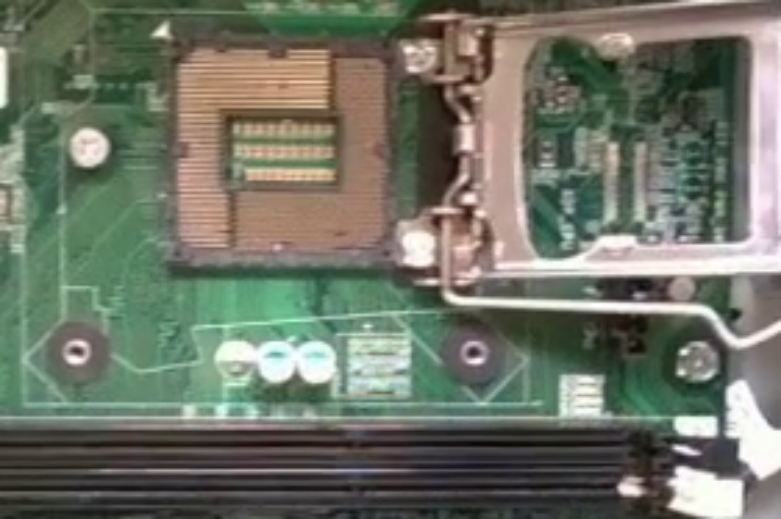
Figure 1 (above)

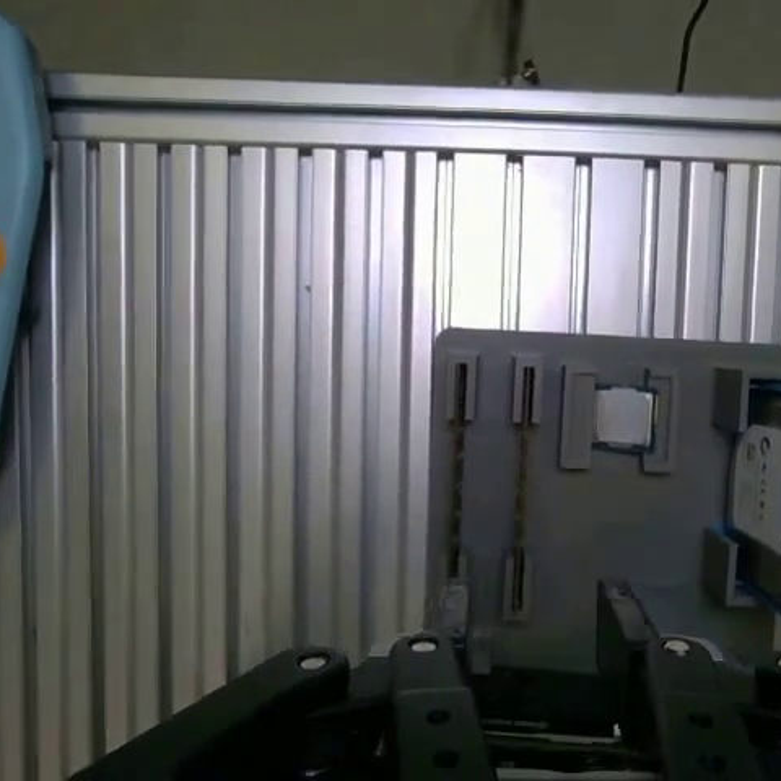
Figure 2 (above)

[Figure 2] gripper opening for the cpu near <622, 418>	0.031 m.
